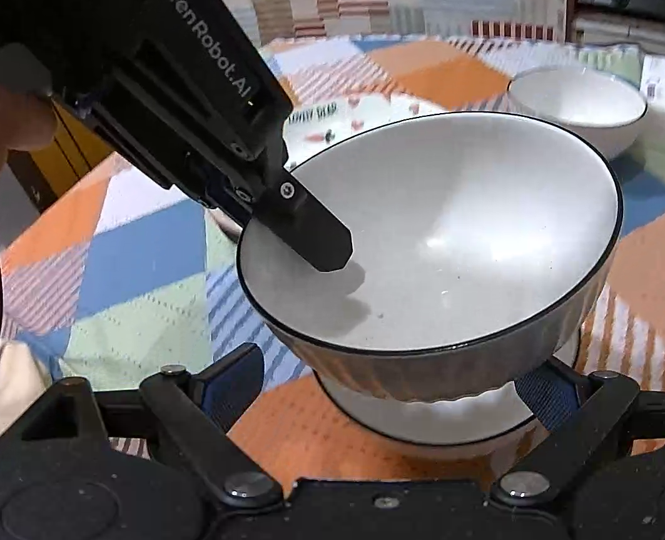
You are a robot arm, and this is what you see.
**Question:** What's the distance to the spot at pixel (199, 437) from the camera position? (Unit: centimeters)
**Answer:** 7.1

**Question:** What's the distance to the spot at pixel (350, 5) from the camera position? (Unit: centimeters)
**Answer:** 135.5

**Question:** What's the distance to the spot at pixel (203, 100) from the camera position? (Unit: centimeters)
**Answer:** 9.7

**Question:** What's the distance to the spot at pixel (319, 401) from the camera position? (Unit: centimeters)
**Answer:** 24.8

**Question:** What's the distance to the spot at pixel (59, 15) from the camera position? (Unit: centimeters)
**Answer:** 7.8

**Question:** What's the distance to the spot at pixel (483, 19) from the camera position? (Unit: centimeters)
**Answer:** 118.3

